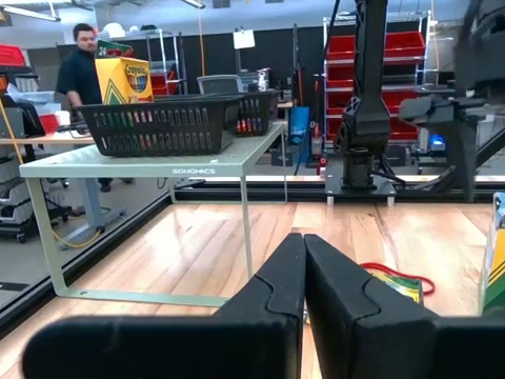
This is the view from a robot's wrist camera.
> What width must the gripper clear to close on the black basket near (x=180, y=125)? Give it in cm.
Roughly 5.7 centimeters.
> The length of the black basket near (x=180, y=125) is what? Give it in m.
0.151 meters end to end.
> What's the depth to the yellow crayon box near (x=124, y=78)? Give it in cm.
About 34.1 centimeters from the camera.
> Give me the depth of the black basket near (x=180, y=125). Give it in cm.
It's 33.3 centimeters away.
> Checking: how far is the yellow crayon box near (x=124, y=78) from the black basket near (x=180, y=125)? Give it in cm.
Roughly 7.7 centimeters.
